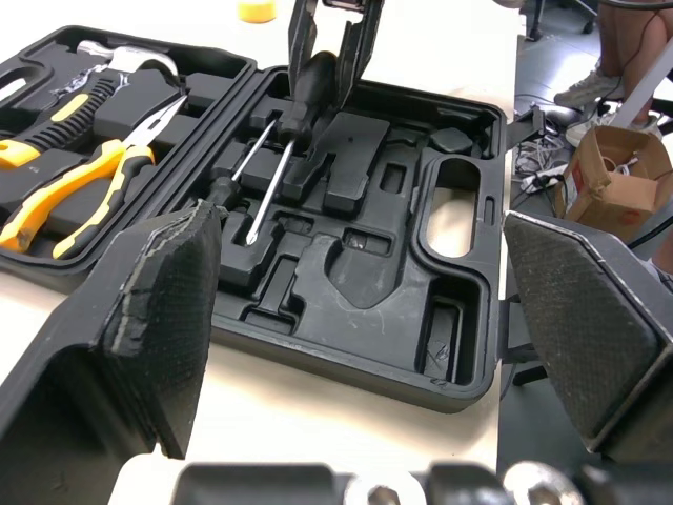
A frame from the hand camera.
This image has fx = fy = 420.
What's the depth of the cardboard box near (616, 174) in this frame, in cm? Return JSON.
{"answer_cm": 107.7}
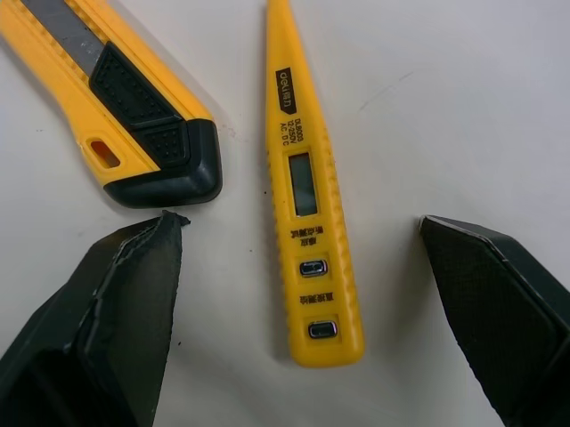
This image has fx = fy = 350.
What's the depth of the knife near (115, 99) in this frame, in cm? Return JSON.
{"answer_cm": 10.0}
